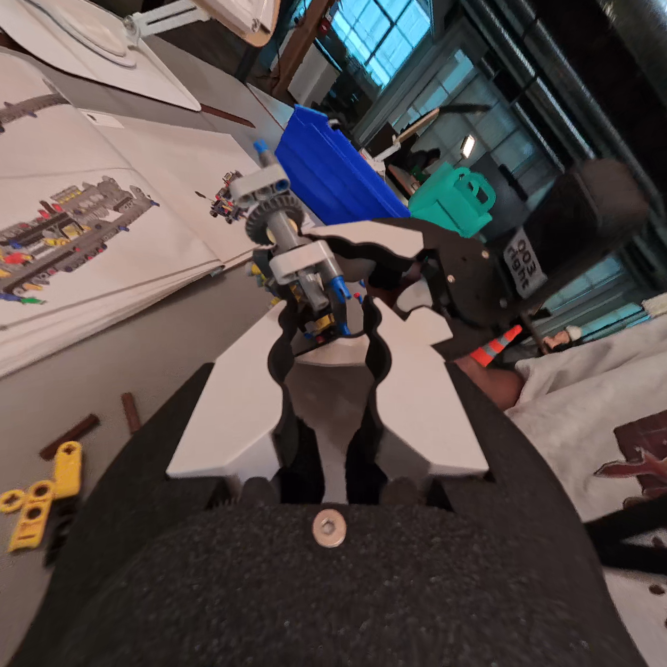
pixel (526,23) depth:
3.72 m
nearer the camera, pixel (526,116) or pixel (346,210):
pixel (346,210)
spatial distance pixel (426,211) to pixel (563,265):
1.28 m
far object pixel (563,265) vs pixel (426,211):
pixel (426,211)
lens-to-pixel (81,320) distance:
0.16 m
